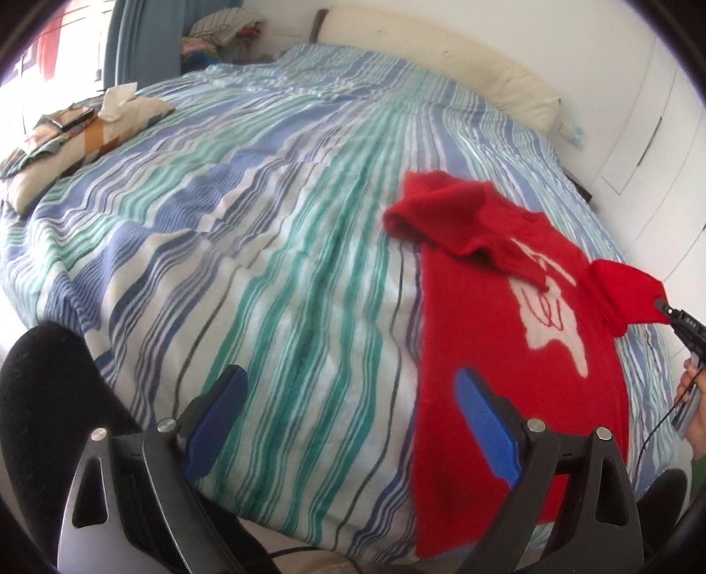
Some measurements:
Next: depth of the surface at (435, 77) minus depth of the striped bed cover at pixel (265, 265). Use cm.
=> 91.3 centimetres
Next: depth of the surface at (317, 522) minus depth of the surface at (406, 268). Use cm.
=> -11.3 centimetres
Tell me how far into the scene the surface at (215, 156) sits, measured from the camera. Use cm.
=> 28.5 centimetres
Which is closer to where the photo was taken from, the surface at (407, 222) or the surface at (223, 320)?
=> the surface at (223, 320)
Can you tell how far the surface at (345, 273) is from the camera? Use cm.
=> 20.6 centimetres
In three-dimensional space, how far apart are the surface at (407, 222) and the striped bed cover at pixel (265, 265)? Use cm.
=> 13.3 centimetres
